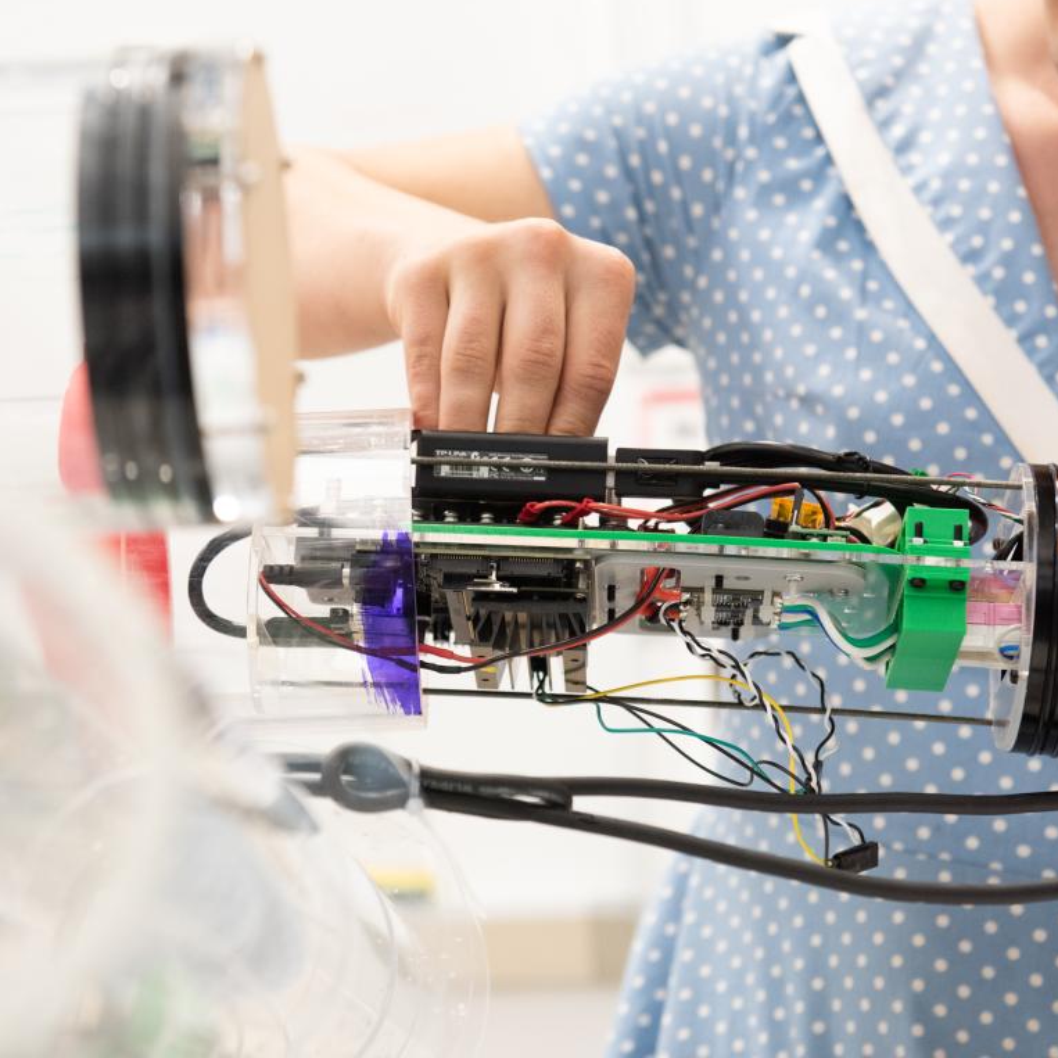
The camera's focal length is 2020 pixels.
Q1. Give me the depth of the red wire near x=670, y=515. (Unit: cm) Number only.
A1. 68.5

